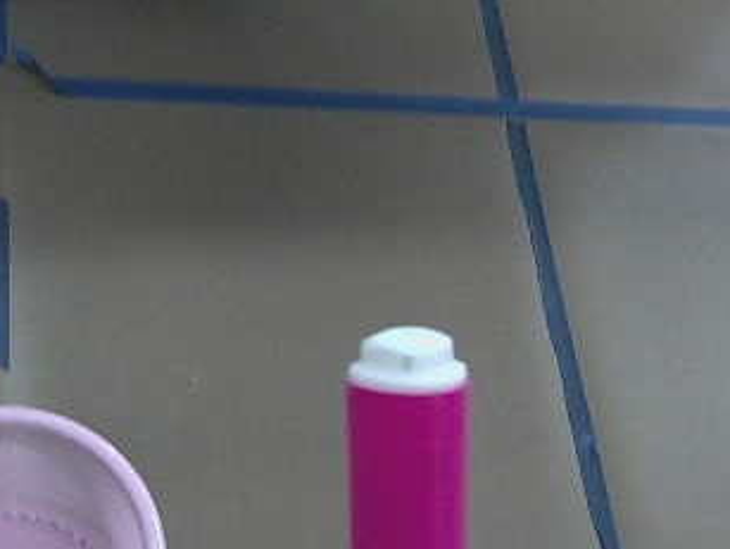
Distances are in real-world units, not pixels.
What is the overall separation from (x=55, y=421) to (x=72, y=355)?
0.120 meters

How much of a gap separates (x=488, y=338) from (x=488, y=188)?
0.253 feet

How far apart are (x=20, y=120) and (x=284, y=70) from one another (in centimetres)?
12.3

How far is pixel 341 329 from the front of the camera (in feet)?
1.512

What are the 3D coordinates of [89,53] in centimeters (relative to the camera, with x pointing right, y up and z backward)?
(-12.2, 9.8, -48.9)

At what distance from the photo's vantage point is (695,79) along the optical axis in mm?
583

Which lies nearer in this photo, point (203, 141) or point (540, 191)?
point (203, 141)

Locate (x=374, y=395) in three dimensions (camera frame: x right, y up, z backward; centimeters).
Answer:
(0.1, -1.5, -13.8)

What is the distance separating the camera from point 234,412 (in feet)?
1.416

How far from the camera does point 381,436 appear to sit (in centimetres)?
13.8

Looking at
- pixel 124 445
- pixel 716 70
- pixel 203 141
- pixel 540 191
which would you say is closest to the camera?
pixel 124 445

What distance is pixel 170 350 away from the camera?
1.429ft

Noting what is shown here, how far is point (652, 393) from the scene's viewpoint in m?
0.488

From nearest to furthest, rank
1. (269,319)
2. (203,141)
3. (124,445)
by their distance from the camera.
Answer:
(124,445), (269,319), (203,141)

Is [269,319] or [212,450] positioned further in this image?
[269,319]

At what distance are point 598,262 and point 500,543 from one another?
0.479 ft

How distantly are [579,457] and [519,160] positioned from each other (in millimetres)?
147

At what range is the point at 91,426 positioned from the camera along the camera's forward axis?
0.413 m

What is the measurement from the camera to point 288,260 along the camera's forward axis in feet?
1.539

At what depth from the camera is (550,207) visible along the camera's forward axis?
520 millimetres

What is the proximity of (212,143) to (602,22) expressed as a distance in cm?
22.7

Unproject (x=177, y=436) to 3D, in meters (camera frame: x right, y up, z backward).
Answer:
(-0.073, -0.063, -0.421)

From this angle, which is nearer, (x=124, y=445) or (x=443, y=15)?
(x=124, y=445)
